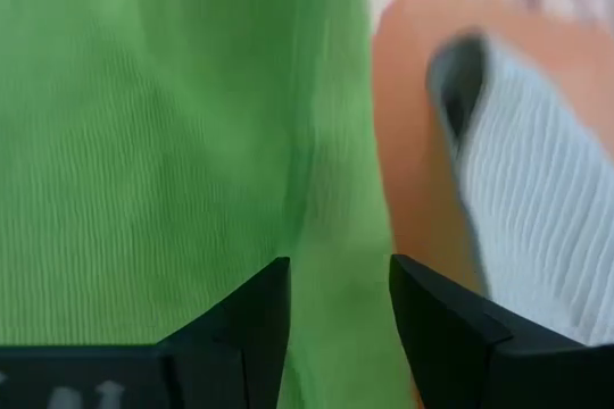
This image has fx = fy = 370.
Question: What lateral offset do the fingertips have to make up to be aligned with the green towel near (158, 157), in m? A rough figure will do. Reply in plain English.
Answer: Around 0.08 metres left.

Question: By how much should the gripper move forward to bring its tips level with the green towel, in m? A rough figure will do. Reply in plain English.
Answer: 0.07 metres forward.

Question: For pointing straight at the green towel, is the needed shift up or down in the camera frame? Reply in plain English.
Answer: Direction: up.

